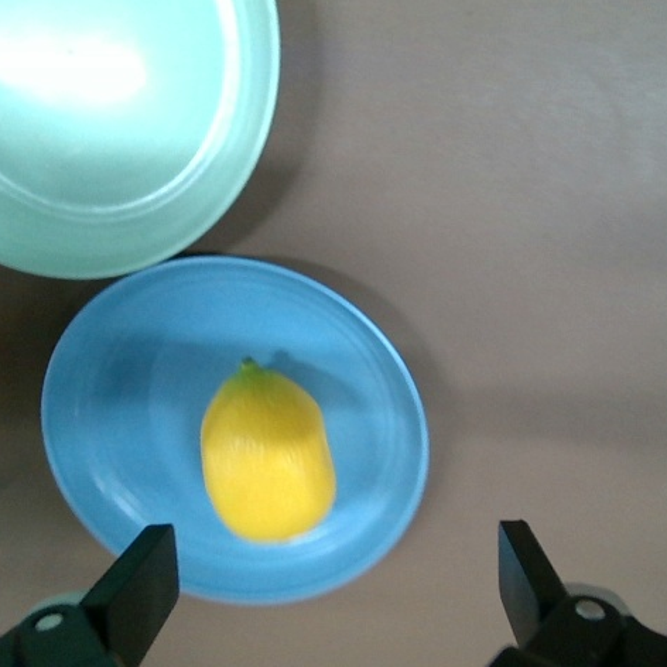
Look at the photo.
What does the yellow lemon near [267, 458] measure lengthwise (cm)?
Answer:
8.6 cm
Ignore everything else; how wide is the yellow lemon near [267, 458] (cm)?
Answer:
5.6 cm
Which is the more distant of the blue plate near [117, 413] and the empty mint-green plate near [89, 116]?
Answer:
the blue plate
